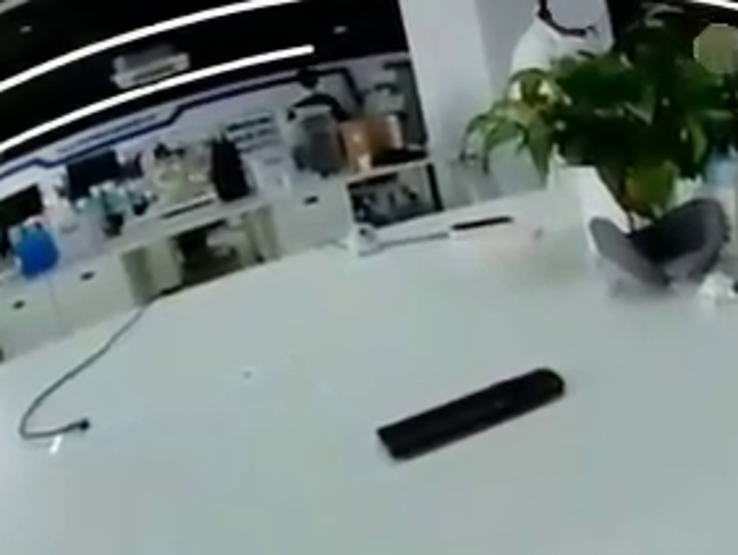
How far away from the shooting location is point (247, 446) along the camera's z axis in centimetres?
45.0

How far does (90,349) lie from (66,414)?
29.3 cm

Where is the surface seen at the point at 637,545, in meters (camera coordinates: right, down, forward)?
(0.143, 0.138, 0.243)

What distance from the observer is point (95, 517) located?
1.277 ft

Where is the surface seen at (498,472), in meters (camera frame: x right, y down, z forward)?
(0.085, 0.126, 0.339)

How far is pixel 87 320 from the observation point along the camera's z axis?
2.580 m

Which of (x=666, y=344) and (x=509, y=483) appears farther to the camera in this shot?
(x=666, y=344)

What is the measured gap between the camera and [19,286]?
8.858 ft

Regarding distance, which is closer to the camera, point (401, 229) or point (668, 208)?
point (668, 208)

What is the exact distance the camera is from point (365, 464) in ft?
1.263

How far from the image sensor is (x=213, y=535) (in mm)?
340

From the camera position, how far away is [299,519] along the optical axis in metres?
0.339

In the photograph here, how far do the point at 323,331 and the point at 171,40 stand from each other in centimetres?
571.8

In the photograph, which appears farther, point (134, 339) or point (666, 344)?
point (134, 339)

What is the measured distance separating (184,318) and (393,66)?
18.605ft

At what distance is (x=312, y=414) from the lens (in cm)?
48.1

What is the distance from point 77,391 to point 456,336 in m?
0.536

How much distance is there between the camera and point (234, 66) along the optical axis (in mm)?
5625

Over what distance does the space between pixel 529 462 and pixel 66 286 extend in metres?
2.745

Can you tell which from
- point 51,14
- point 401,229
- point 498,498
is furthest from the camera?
point 51,14

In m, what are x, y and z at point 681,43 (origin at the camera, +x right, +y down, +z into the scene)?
(0.387, -0.316, 0.580)

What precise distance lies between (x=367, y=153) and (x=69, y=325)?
193.4 centimetres

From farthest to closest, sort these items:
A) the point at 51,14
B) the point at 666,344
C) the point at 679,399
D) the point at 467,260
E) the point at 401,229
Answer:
the point at 51,14 → the point at 401,229 → the point at 467,260 → the point at 666,344 → the point at 679,399
